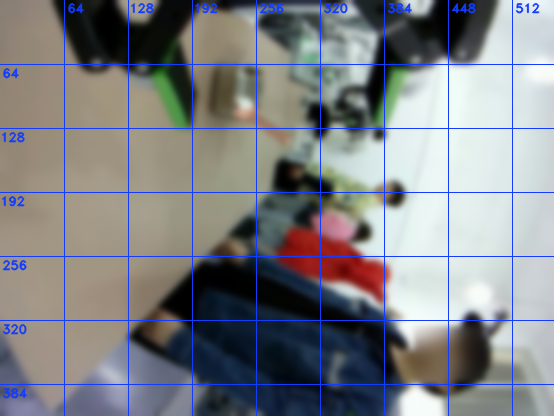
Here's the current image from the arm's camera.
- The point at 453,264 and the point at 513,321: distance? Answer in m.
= 1.46
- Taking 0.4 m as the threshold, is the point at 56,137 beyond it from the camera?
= No.
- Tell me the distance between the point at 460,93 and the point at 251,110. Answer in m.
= 4.38
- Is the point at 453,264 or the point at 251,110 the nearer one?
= point at 251,110
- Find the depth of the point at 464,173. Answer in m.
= 4.04
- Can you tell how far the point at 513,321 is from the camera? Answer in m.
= 3.66
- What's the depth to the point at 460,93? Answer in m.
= 3.83
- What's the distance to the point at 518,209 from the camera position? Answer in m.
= 3.82
